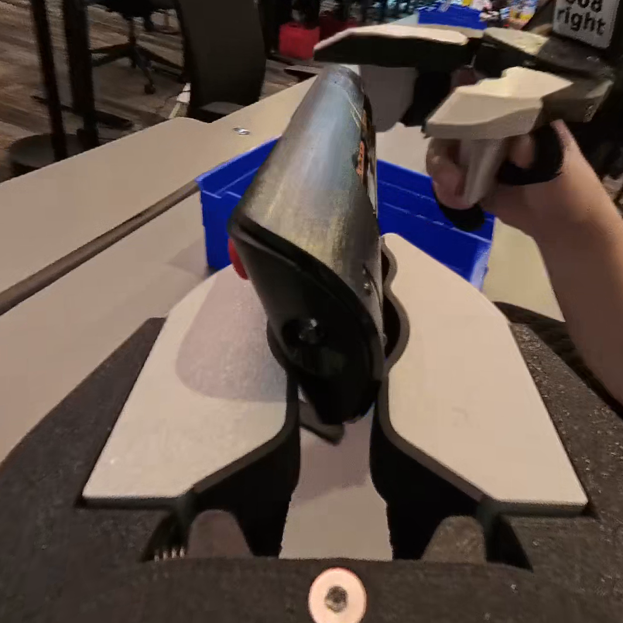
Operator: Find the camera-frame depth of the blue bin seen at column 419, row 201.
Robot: Around 58.1 centimetres
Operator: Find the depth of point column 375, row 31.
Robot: Around 23.2 centimetres
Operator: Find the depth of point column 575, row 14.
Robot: Around 24.1 centimetres
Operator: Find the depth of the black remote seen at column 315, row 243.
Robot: Around 7.0 centimetres
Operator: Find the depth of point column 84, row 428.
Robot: Around 7.6 centimetres
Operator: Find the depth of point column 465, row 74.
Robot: Around 26.0 centimetres
